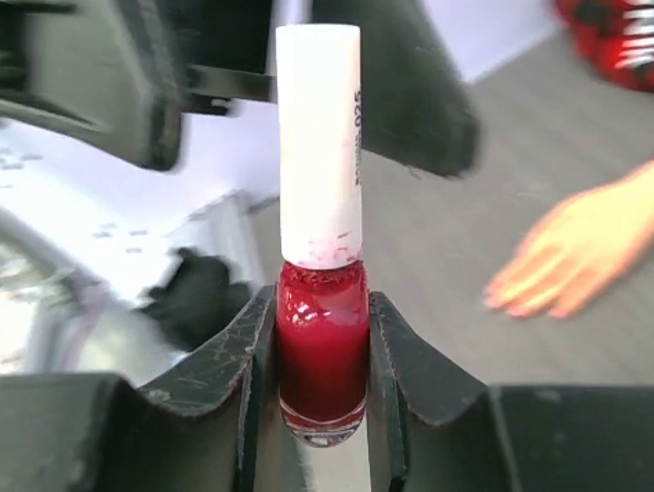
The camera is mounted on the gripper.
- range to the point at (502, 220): 56 centimeters
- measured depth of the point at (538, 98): 66 centimeters
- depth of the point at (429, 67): 12 centimeters
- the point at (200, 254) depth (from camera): 53 centimeters
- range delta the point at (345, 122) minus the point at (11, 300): -78 centimeters
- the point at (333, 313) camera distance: 10 centimeters
